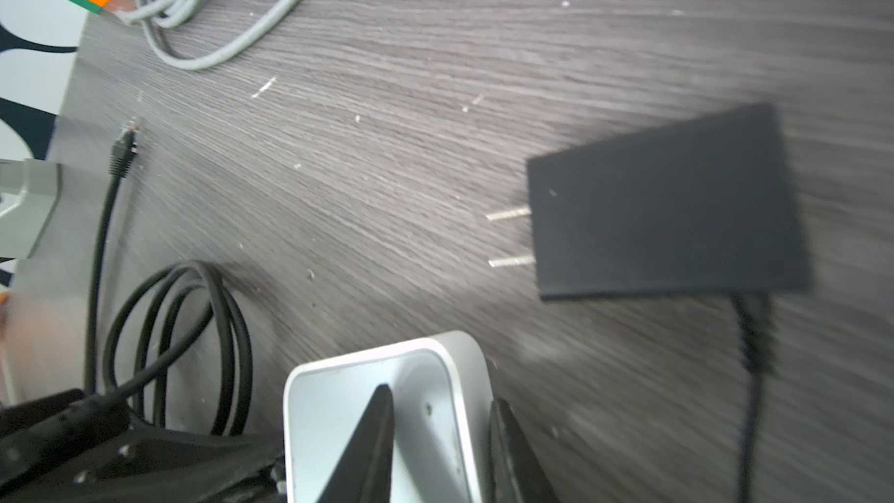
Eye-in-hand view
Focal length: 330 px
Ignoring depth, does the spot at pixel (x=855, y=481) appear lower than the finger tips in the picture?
Yes.
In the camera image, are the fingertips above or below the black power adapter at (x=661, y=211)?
In the camera image, the fingertips are below the black power adapter at (x=661, y=211).
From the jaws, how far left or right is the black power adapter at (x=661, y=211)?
It comes to 1.8 inches to the right.
